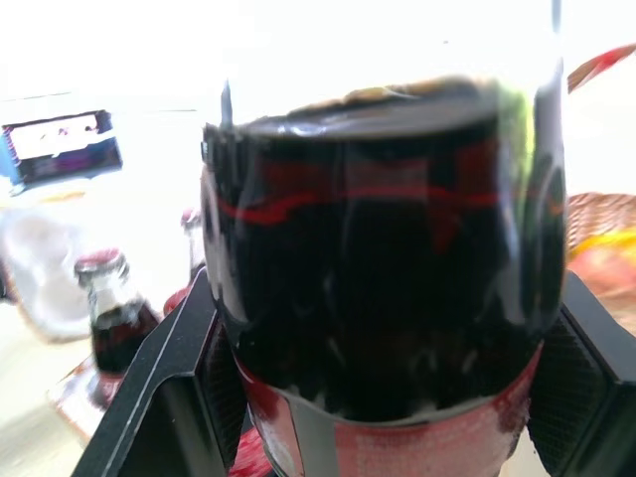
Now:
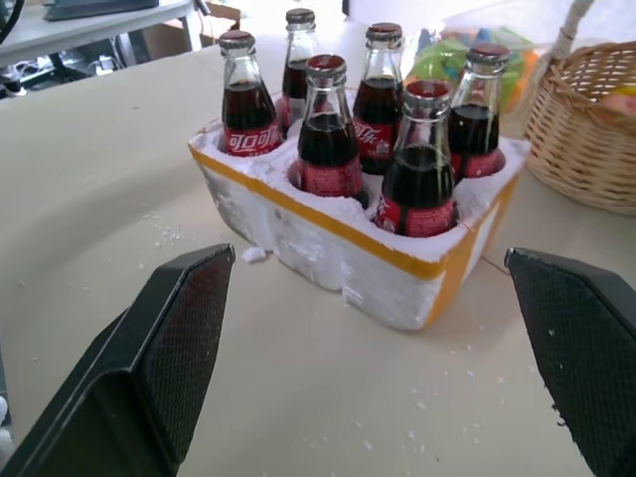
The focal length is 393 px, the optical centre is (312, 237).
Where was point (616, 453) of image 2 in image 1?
on the gripper
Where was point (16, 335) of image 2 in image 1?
out of view
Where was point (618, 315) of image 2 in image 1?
on the gripper
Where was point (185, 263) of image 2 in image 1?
on the gripper
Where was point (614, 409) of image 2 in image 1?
on the gripper
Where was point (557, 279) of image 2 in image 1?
on the gripper
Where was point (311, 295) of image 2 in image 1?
out of view
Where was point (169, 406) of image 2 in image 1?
on the gripper
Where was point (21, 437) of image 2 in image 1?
out of view
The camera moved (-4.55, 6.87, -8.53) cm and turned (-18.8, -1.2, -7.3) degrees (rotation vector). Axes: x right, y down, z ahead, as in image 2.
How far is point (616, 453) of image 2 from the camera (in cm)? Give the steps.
Same point in image 1: it moves with the camera, so can't triangulate
Depth: about 6.4 cm
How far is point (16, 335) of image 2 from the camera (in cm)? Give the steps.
Same point in image 1: out of view, so can't triangulate
Depth: about 34.2 cm
